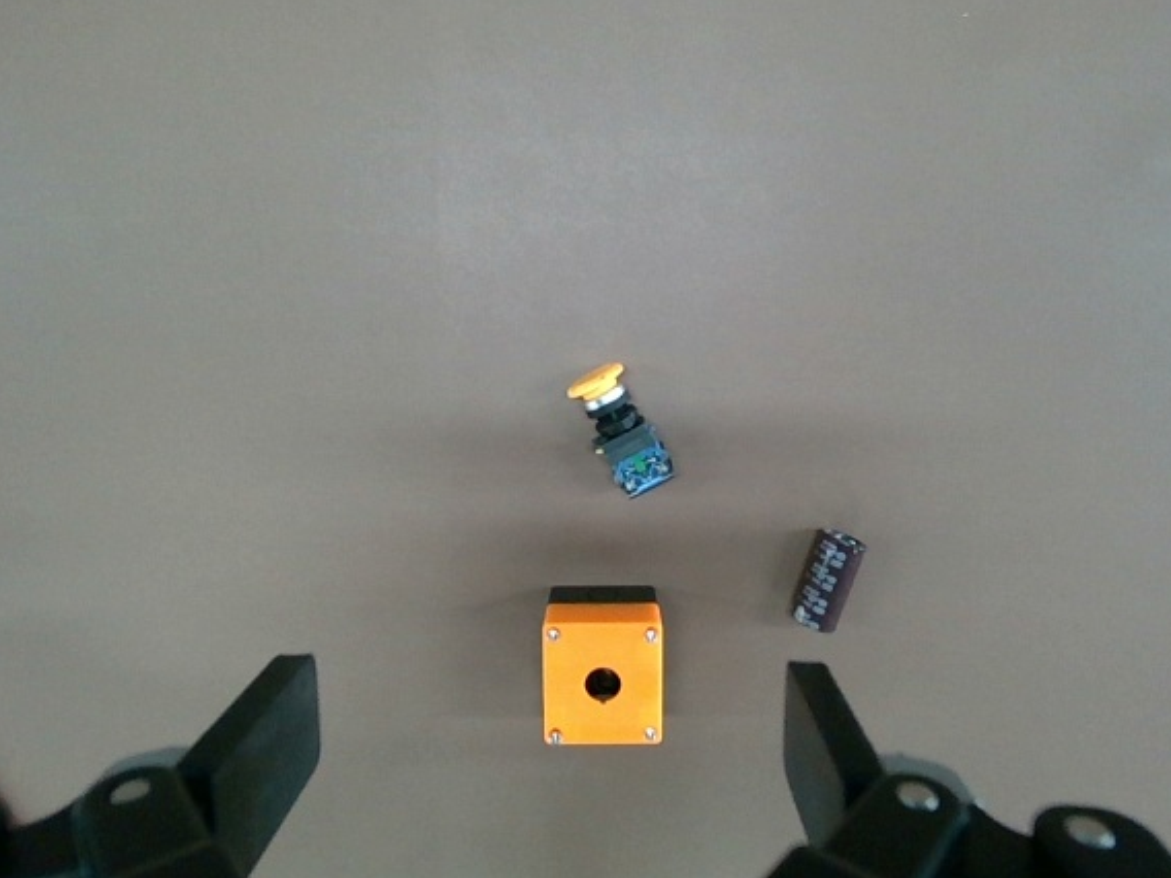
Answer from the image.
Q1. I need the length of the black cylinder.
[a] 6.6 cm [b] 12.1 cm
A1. a

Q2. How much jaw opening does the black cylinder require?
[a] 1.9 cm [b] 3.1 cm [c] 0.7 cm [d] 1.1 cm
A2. b

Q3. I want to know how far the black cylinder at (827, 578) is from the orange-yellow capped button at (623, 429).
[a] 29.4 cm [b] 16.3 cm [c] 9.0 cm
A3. b

